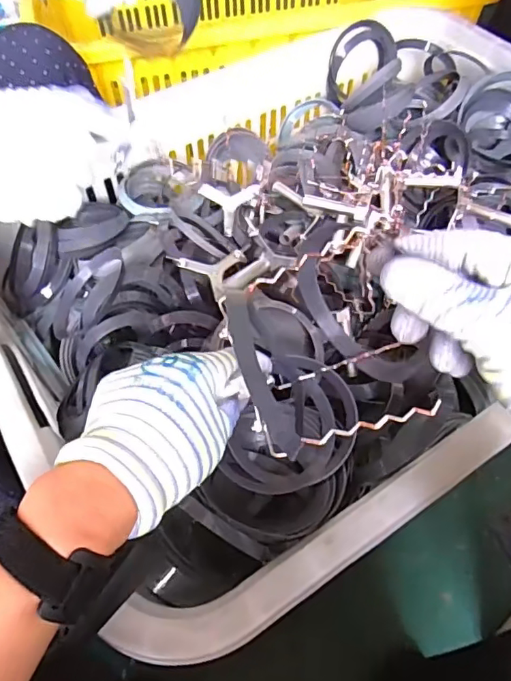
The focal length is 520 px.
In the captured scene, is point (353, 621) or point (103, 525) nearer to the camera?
point (103, 525)

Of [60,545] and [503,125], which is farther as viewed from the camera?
[503,125]

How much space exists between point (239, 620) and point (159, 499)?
126mm

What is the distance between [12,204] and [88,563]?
9.73 inches

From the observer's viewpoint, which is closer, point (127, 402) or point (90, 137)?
point (127, 402)

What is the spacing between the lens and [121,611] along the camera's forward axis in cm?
34.9

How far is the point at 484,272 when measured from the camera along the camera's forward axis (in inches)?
10.63

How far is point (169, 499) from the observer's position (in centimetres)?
29.8

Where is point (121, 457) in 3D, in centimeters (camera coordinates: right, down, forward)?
(-7.3, 6.4, 28.4)

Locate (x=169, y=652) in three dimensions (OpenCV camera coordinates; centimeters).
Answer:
(-5.6, 20.6, 34.4)

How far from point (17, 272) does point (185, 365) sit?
1.518 ft

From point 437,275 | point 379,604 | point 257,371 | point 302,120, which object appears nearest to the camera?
point 437,275

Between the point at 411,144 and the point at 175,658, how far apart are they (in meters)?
0.67

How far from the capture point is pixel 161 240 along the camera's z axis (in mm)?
608

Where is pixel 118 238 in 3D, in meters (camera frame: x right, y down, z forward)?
(-0.170, -0.127, 0.649)

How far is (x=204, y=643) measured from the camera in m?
0.35

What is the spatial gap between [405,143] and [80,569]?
26.46 inches

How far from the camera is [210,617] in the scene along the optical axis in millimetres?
353

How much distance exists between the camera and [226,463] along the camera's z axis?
1.459 ft

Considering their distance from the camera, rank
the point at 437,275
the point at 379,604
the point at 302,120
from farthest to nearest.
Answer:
the point at 302,120 → the point at 379,604 → the point at 437,275

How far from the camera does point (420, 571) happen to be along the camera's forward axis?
70.3cm

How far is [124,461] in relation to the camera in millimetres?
284

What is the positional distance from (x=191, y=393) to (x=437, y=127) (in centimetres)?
58.7
